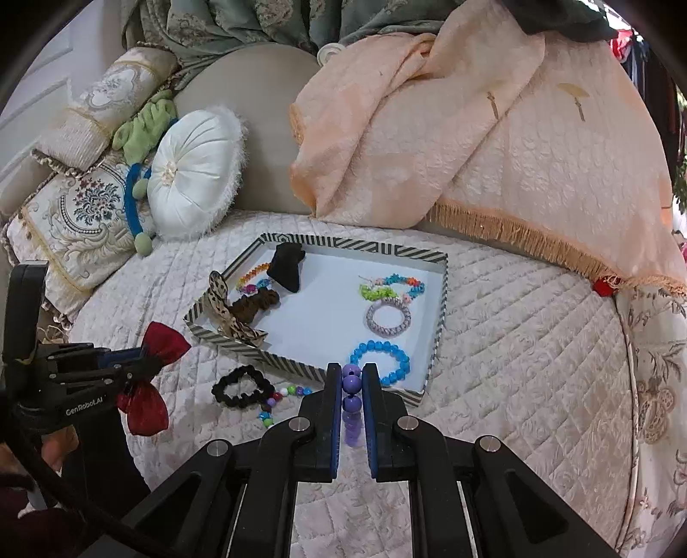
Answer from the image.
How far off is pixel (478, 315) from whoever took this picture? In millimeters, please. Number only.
323

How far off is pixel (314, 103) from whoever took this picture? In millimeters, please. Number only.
441

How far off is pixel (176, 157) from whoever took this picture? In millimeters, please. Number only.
513

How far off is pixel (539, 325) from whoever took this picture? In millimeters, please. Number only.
295

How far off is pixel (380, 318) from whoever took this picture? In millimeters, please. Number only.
337

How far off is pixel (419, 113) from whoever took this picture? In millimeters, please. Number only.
361

